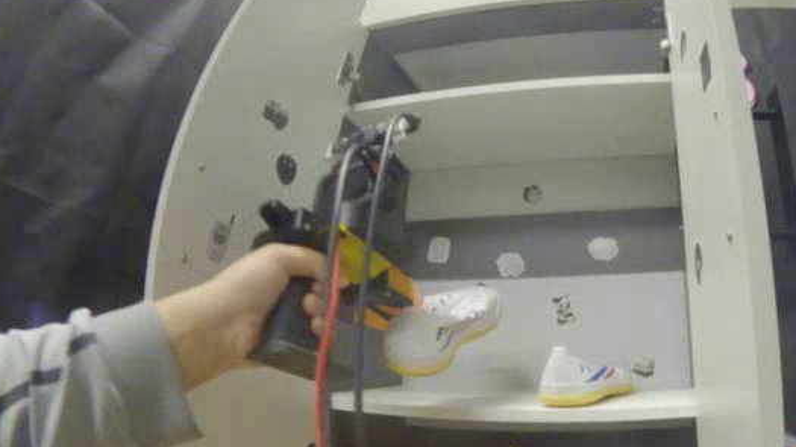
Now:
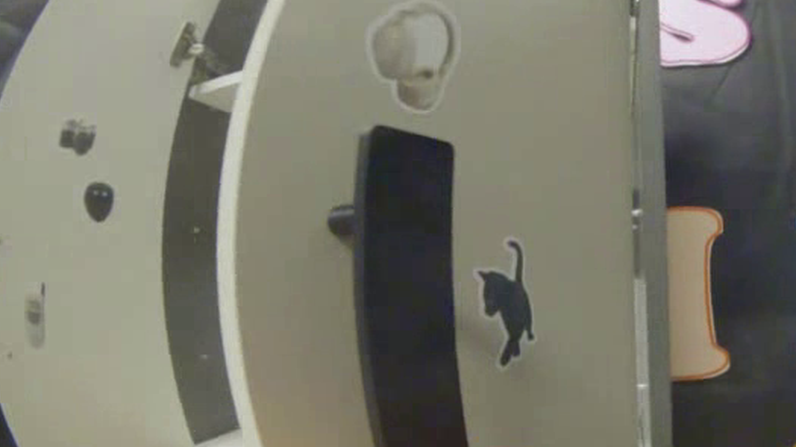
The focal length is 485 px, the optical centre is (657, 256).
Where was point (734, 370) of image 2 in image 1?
hidden
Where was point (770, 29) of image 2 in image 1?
[771, 88]
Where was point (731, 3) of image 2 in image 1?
[739, 70]
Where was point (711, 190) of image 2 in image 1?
hidden
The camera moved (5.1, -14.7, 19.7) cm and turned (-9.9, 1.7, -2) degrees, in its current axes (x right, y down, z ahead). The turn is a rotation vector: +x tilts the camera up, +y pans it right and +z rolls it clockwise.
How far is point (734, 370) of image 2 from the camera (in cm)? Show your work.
Same point in image 1: hidden, so can't triangulate
Depth: about 79.6 cm
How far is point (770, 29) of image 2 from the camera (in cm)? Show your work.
Same point in image 1: (771, 88)
Lens distortion: too large to triangulate
Depth: about 80.3 cm
